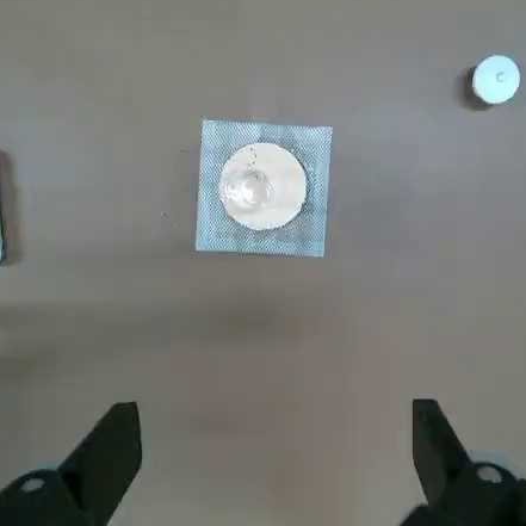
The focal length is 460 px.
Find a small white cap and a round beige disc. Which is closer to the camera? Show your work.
Small white cap: pixel (496, 75), depth ~ 51.5 cm
Round beige disc: pixel (263, 180), depth ~ 43.7 cm
Comparison: 43.7 < 51.5
Closer to the camera: round beige disc
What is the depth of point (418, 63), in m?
0.55
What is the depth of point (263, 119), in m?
0.56
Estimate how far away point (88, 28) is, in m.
0.56
